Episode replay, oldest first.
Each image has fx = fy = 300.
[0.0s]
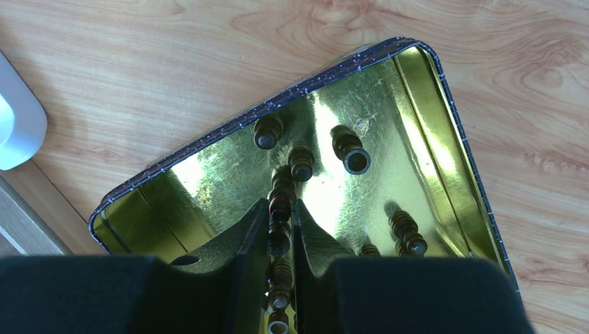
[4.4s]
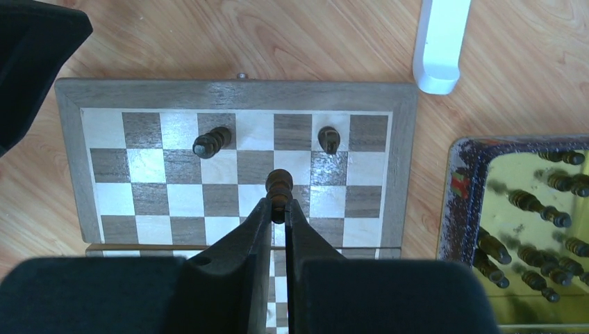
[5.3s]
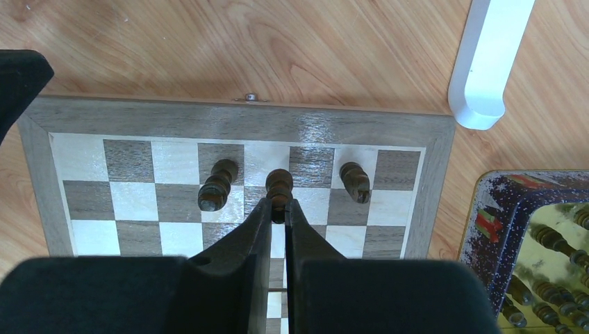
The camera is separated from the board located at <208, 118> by 19.3cm.
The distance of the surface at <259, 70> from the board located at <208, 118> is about 5.0cm.
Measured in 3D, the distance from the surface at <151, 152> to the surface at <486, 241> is 26.0cm.
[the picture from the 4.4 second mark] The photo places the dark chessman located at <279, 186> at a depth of 16.3cm.
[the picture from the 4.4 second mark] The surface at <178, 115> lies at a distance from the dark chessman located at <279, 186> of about 12.5cm.
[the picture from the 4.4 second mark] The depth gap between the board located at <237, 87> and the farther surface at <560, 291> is 7.6cm.
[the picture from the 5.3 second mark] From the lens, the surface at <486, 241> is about 23.5cm away.
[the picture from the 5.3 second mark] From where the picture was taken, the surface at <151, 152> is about 19.8cm away.
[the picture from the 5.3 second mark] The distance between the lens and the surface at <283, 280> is 4.3cm.
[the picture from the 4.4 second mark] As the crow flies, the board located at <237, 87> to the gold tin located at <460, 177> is 20.1cm.
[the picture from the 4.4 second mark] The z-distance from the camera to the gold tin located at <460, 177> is 25.4cm.
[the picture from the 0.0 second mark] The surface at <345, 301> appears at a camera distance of 3.1cm.
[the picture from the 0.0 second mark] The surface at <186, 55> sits 16.3cm from the camera.
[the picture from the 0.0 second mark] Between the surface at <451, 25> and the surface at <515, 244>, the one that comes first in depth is the surface at <451, 25>.
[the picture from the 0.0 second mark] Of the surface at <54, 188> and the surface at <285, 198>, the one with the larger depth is the surface at <54, 188>.
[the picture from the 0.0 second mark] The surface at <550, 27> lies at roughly 16.0cm from the camera.
